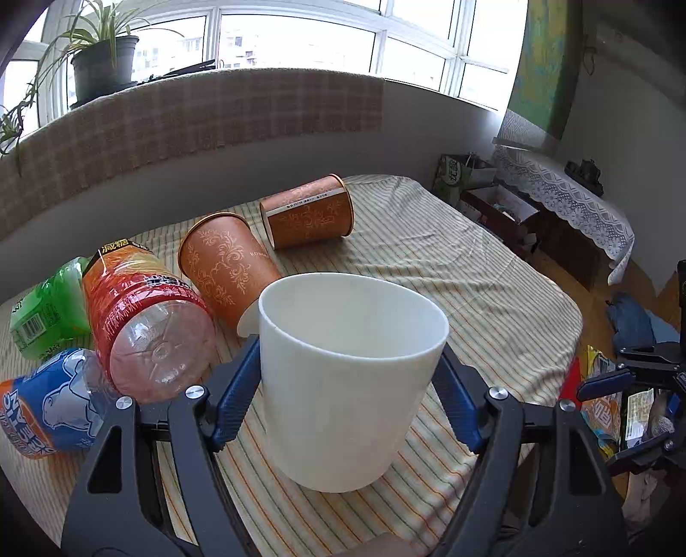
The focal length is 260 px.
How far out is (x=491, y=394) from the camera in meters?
0.069

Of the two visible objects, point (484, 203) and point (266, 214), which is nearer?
point (266, 214)

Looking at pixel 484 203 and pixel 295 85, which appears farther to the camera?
pixel 484 203

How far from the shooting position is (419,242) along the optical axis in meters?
0.311

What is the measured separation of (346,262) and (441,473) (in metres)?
0.210

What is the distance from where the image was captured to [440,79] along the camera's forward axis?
1412 millimetres

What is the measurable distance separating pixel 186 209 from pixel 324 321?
37.4 centimetres

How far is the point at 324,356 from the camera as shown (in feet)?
0.226

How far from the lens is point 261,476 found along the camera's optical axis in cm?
11.7

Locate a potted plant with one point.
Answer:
(102, 64)

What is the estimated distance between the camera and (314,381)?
0.237ft

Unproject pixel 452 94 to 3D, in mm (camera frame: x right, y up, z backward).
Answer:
(783, 1297, -1485)

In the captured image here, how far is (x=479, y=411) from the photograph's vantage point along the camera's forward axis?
65 millimetres

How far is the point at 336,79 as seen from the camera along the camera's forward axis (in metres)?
0.387

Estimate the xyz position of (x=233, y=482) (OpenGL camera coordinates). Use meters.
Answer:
(-0.066, -0.125, -0.110)

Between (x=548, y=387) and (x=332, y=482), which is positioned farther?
(x=548, y=387)

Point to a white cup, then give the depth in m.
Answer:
(347,377), 0.070 m

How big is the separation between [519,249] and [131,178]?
3.088ft

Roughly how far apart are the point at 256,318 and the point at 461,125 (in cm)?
82.1
